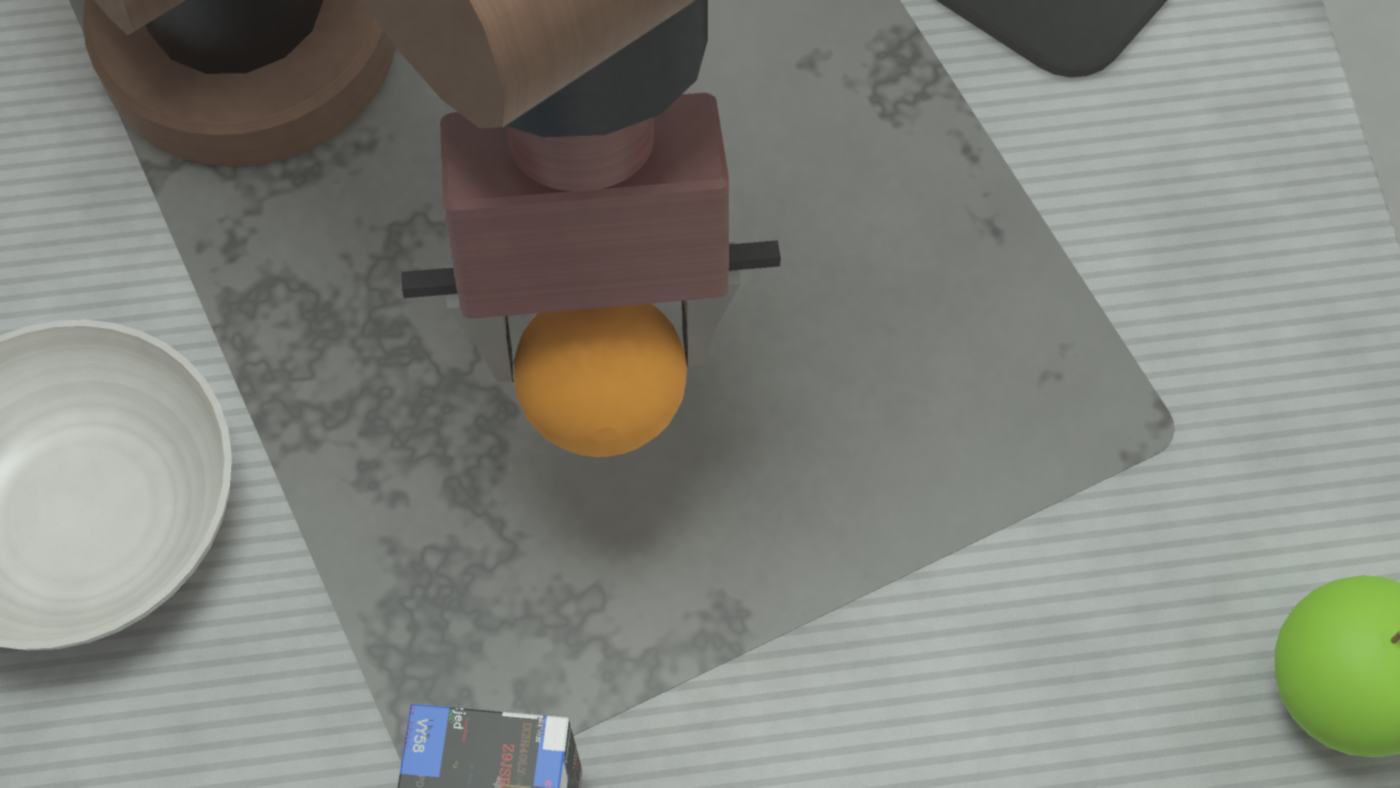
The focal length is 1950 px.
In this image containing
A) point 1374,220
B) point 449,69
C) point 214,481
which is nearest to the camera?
point 449,69

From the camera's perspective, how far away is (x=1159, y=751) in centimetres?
79.1

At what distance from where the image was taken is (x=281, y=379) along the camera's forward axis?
864 mm

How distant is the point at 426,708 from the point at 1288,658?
0.334 m

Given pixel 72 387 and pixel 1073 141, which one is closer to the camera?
pixel 72 387

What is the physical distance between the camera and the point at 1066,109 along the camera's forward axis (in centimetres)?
92.0

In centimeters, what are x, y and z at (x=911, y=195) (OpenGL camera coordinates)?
(9.7, 9.2, -90.0)

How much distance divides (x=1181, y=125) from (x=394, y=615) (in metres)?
0.427

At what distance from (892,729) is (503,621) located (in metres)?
0.167

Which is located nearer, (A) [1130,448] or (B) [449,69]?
(B) [449,69]

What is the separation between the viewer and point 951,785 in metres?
0.787

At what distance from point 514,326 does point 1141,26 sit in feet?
1.089

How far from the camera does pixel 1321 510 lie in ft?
2.737

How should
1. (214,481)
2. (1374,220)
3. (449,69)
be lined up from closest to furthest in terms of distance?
1. (449,69)
2. (214,481)
3. (1374,220)

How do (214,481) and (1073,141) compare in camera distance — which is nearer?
(214,481)

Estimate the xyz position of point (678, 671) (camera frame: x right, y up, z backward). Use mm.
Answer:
(-9, -115, -806)

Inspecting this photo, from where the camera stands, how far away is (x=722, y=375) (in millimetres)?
863

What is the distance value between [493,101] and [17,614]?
0.391 m

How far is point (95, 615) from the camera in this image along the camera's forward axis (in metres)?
0.807

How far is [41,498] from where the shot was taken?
0.838 m

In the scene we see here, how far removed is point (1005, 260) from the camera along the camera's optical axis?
885mm

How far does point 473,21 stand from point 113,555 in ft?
1.333

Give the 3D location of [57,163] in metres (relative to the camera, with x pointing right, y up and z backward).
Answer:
(-0.300, 0.108, -0.913)
